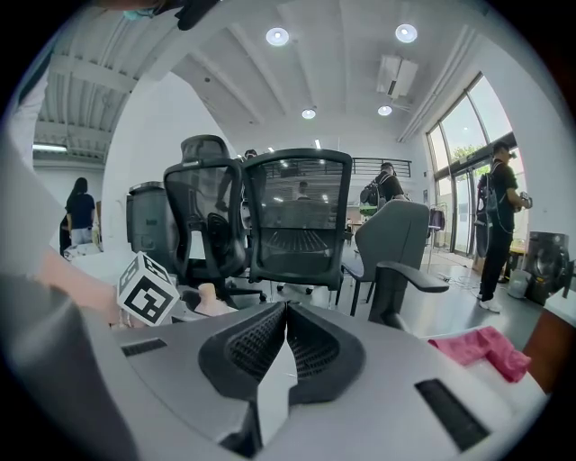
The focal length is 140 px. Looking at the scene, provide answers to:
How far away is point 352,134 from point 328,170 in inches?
242.46

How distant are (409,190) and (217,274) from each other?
7.022 m

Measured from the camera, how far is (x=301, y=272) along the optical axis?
2.087 ft

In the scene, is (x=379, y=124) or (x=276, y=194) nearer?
(x=276, y=194)

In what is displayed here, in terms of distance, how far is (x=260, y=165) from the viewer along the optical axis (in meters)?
0.543

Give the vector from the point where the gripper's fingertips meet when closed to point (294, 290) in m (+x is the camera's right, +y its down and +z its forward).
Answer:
(0.080, 0.567, 1.261)

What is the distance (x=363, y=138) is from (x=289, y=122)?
3158 mm

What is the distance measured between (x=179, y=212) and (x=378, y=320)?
94.1 centimetres

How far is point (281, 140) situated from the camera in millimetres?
5155

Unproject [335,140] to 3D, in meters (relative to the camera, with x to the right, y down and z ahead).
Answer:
(1.989, -3.828, 4.898)

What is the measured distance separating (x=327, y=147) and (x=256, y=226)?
5966 mm

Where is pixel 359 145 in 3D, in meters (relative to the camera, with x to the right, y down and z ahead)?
(3.014, -3.643, 4.742)

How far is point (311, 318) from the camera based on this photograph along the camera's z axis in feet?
0.247

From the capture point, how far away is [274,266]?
2.209 feet

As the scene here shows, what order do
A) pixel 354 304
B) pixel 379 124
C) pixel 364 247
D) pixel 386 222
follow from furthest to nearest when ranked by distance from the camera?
pixel 379 124, pixel 354 304, pixel 364 247, pixel 386 222

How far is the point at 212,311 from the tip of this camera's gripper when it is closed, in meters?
0.183

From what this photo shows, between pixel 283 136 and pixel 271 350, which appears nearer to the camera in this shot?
pixel 271 350

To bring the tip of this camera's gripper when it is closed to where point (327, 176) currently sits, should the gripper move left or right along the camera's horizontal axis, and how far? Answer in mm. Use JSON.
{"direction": "right", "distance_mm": 167}

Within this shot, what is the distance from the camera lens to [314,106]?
4173mm

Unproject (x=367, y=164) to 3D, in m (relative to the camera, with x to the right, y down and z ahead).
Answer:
(3.333, -2.829, 4.843)

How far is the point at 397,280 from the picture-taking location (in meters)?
0.123

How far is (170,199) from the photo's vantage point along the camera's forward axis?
25.02 inches

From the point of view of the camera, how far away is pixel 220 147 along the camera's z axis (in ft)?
1.994

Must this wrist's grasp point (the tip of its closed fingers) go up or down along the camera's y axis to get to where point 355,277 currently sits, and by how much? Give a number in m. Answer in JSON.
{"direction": "down", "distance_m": 0.201}

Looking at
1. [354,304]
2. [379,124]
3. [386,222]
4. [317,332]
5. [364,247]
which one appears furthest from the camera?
[379,124]

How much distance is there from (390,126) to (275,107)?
482.3 cm
